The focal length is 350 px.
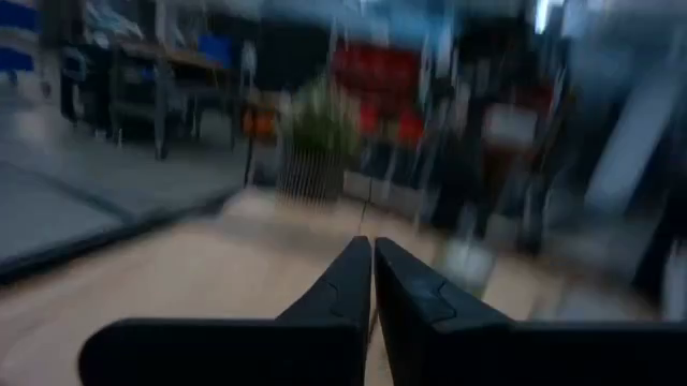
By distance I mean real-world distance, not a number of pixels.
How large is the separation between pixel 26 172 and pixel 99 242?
9.647 ft

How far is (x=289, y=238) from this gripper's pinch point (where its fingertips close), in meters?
0.358

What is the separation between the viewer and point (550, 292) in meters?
0.581

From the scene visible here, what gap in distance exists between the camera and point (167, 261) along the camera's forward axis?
344 mm

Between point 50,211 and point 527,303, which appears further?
point 50,211

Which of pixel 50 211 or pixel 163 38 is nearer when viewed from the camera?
pixel 50 211

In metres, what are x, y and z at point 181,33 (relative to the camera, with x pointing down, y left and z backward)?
(-1.696, 1.707, -3.595)

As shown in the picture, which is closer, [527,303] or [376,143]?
[527,303]

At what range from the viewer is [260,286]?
33.9 cm

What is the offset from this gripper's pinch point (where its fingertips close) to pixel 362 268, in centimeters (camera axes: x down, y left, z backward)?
(-0.2, 0.6, 2.7)

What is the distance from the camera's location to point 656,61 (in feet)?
10.022

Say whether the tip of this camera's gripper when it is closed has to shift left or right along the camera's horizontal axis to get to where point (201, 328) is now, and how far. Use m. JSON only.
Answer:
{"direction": "left", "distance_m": 0.025}

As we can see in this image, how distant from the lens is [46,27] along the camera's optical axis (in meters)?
3.824

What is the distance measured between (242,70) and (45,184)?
85.01 inches

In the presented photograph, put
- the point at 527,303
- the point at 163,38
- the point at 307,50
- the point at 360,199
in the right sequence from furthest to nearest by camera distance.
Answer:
the point at 307,50 > the point at 163,38 > the point at 360,199 > the point at 527,303

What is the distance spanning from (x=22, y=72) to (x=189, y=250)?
5.482m

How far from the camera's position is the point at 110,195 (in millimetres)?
2441

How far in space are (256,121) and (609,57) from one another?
397.5 centimetres

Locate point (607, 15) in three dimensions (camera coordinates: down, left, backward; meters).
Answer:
(-1.651, -2.386, -3.140)

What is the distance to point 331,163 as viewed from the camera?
25.47 inches

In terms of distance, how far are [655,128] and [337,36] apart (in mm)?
3315

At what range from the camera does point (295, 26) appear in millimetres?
3991

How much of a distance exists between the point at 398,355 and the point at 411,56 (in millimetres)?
4502

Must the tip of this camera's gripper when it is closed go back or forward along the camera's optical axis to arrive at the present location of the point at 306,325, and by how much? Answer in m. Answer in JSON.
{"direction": "back", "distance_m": 0.075}

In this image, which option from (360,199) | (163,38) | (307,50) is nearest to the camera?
(360,199)

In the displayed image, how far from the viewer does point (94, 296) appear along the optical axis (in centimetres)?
33.5

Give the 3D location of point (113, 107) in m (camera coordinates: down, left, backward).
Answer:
(-0.896, 2.352, -3.485)
